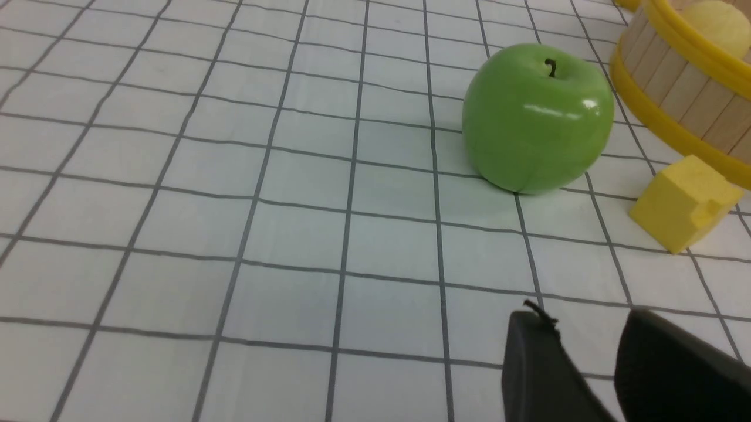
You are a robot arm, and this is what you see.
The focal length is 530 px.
Would the horizontal pixel coordinate of the centre be smaller than that of the steamer basket at pixel (682,81)?
A) yes
B) no
=> A
Which way should the yellow bun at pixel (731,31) slide to get farther from the centre of the photo, right or left?
A) right
B) left
=> A
If you sort the green apple and the yellow bun by negative x ascending, which is at index 0, the yellow bun or the green apple?
A) the yellow bun
B) the green apple
=> A
On a centred gripper, which side is a bumper pad against the green apple least needed, right or left?
A) right
B) left
=> B
